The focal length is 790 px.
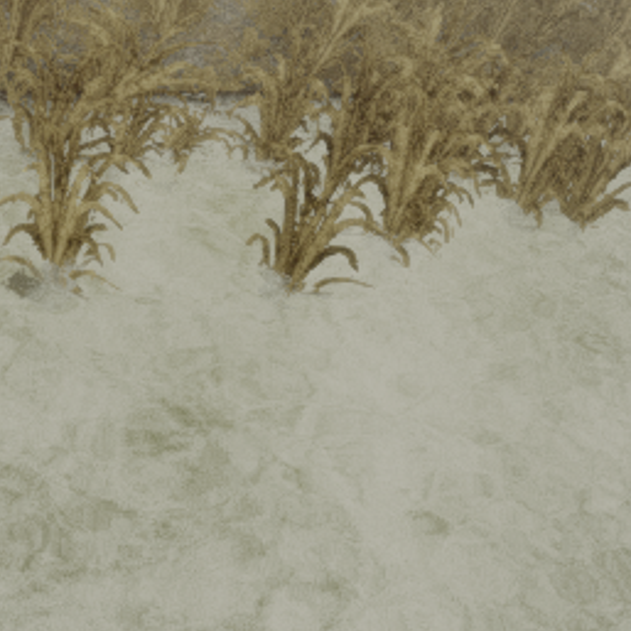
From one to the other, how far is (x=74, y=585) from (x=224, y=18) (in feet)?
19.4

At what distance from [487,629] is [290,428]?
1.73 metres

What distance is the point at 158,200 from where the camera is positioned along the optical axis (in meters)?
6.78

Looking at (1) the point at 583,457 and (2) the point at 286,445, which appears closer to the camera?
(2) the point at 286,445

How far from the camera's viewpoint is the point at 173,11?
7.05 metres

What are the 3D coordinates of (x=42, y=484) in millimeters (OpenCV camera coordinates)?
(-1600, 976, 4592)

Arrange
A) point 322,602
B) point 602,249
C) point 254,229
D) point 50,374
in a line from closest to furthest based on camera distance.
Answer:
point 322,602 < point 50,374 < point 254,229 < point 602,249

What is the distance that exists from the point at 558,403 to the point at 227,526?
9.56 feet

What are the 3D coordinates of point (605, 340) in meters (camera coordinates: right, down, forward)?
(2.51, 0.19, 7.00)

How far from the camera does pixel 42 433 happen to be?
483 centimetres

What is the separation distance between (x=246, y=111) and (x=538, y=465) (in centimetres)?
412

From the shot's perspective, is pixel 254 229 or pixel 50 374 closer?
pixel 50 374

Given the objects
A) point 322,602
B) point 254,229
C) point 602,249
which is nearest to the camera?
point 322,602

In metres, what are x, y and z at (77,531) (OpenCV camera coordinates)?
(-1.35, 1.20, 4.46)

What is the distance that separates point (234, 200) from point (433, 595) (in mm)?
3848

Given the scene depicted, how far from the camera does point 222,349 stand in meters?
5.79

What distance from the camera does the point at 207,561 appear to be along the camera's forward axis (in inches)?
181

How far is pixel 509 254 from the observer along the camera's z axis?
762cm

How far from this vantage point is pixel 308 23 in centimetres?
788

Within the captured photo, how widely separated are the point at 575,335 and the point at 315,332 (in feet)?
7.79

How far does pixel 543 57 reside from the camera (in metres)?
9.56

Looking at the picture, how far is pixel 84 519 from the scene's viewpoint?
453 cm
